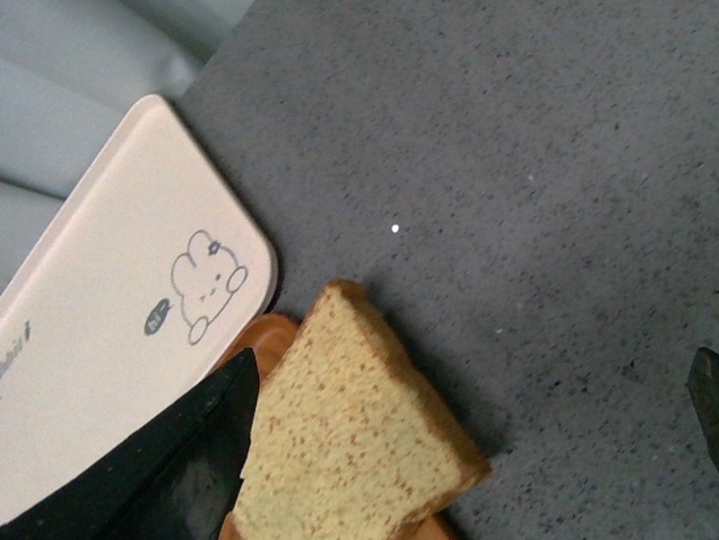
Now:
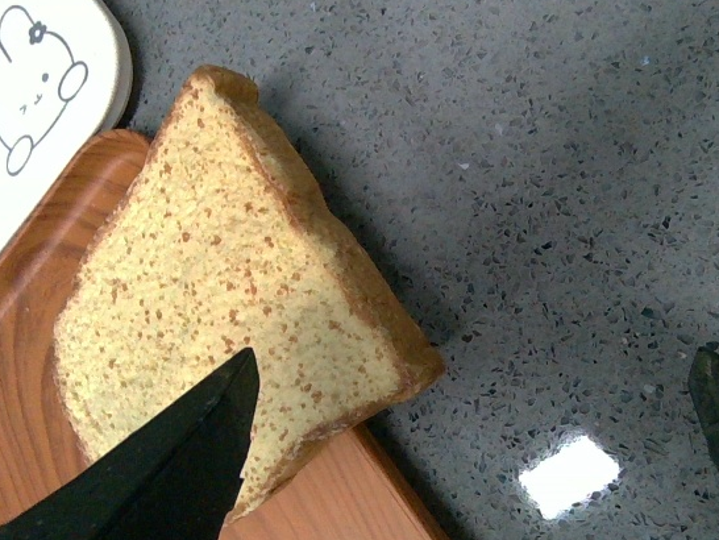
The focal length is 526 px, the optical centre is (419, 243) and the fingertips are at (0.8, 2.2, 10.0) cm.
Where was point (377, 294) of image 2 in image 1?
[445, 420]
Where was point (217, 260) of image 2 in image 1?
[343, 401]
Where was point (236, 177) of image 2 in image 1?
[354, 348]
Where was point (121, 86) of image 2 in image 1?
[271, 283]
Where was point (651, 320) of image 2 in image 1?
[629, 432]
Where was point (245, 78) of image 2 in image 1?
[357, 282]
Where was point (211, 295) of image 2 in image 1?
[338, 425]
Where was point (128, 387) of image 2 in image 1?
[279, 494]
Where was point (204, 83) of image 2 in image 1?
[335, 290]
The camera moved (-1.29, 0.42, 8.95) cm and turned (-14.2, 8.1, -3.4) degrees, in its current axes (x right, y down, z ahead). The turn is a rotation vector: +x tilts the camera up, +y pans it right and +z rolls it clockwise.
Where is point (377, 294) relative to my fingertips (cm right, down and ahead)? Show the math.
Match in image 1: (445, 420)
Lens distortion: small
Without the rotation = (445, 420) rotated by (14.2, -8.1, 3.4) degrees = (364, 283)
Parallax in x = 364 - 377 = -13 px
Pixels from centre = 364 - 419 = -55 px
Depth = (focal length · move right - pixels from centre · move ahead) / parallax = (526 · (-1.29) - (-55) · 8.95) / (-13) = (-678.54 - (-492.25)) / (-13) = -186.29 / (-13) = 14.3 cm
Right of the camera = (x - centre x) · depth / focal length = (377 - 419) · 14.3 / 526 = -1.1 cm
Down from the camera = (y - centre y) · depth / focal length = (294 - 243) · 14.3 / 526 = 1.4 cm
Offset = (right, down, depth) - fingertips = (-1.1, 1.4, 14.3) - (0.8, 2.2, 10.0) = (-1.9, -0.8, 4.3) cm
If I closed now, would that point be between the fingertips? no
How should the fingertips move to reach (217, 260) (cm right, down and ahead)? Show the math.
Match in image 1: (343, 401)
Lens distortion: small
Without the rotation = (343, 401) rotated by (14.2, -8.1, 3.4) degrees = (264, 262)
Parallax in x = 264 - 217 = 47 px
Pixels from centre = 264 - 419 = -155 px
Depth = (focal length · move right - pixels from centre · move ahead) / parallax = (526 · (-1.29) - (-155) · 8.95) / 47 = (-678.54 - (-1387.25)) / 47 = 708.71 / 47 = 15.1 cm
Right of the camera = (x - centre x) · depth / focal length = (217 - 419) · 15.1 / 526 = -5.8 cm
Down from the camera = (y - centre y) · depth / focal length = (260 - 243) · 15.1 / 526 = 0.5 cm
Offset = (right, down, depth) - fingertips = (-5.8, 0.5, 15.1) - (0.8, 2.2, 10.0) = (-6.6, -1.7, 5.1) cm
If I closed now, would that point be between the fingertips? no
